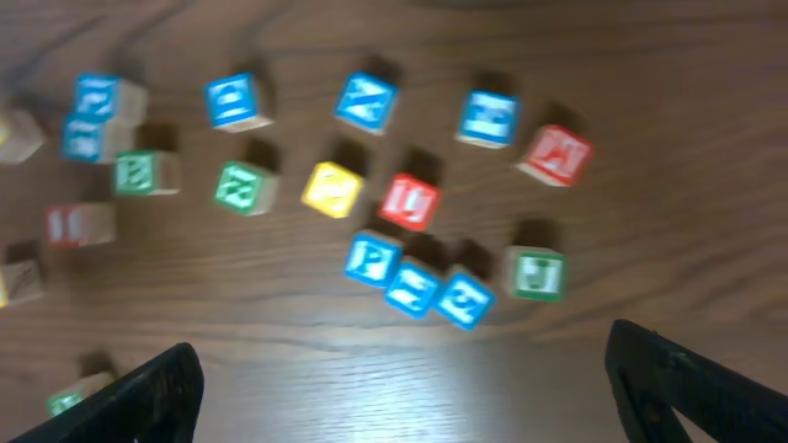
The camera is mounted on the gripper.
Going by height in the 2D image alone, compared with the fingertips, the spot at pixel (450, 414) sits lower.
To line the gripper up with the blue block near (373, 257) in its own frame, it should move 0.012 metres left and 0.064 metres down.
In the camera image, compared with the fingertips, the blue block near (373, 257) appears higher.
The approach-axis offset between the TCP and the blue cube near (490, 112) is 0.187 metres.
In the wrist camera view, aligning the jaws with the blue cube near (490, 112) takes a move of 0.063 metres right and 0.028 metres up.
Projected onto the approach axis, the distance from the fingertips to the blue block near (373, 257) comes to 0.162 metres.
